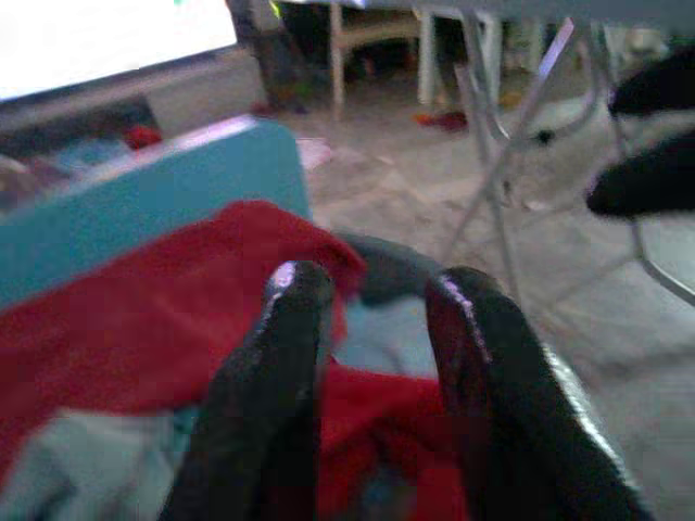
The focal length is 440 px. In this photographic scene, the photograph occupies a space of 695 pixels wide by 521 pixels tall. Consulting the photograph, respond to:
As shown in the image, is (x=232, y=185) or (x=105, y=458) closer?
(x=105, y=458)

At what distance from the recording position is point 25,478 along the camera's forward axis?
158mm

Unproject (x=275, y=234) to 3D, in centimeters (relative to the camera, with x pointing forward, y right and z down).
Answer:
(29.0, -5.0, -1.7)

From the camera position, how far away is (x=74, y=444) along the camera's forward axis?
0.520 feet

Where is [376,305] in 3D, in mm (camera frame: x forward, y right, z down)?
(289, 17, 30)

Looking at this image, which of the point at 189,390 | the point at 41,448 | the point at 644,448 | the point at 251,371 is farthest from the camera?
the point at 644,448

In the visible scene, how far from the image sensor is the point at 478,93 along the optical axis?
72.2 cm

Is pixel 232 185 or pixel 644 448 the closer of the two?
pixel 232 185

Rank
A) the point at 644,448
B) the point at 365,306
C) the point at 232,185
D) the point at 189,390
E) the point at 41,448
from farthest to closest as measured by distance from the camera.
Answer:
the point at 644,448
the point at 232,185
the point at 365,306
the point at 189,390
the point at 41,448

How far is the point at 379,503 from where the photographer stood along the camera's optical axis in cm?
18.0

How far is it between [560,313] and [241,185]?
835 mm

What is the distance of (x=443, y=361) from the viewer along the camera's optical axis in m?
0.091

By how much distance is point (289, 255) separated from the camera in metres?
0.279

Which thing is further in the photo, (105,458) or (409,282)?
(409,282)

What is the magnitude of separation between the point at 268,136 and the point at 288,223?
0.157 m

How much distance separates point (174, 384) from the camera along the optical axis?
0.661 ft

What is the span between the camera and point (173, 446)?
0.593ft

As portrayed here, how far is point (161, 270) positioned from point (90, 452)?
130mm

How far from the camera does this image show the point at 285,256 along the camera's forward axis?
0.911ft

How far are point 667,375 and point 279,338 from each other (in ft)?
3.361

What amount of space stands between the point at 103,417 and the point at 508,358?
0.559 ft

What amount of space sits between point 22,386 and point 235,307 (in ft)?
0.347

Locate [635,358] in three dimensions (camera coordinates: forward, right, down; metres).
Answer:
(0.874, 0.578, 0.200)
